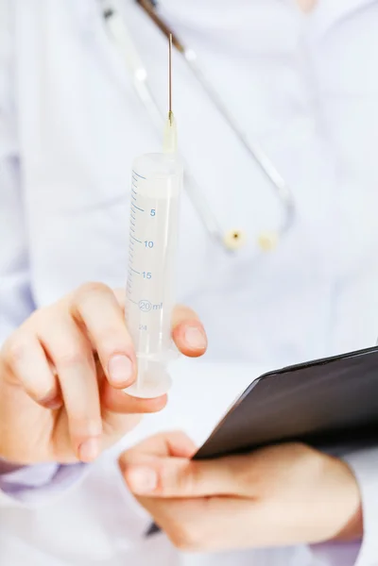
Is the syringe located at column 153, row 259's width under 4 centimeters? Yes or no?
yes
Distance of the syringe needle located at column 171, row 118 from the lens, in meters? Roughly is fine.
Around 0.43 meters.
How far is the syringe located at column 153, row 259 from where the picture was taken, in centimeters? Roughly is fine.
The depth is 45 centimeters.
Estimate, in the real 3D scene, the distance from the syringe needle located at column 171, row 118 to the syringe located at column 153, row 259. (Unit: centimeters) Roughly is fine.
About 7 centimeters.
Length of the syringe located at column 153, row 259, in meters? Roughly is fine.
Somewhere around 0.17 meters.
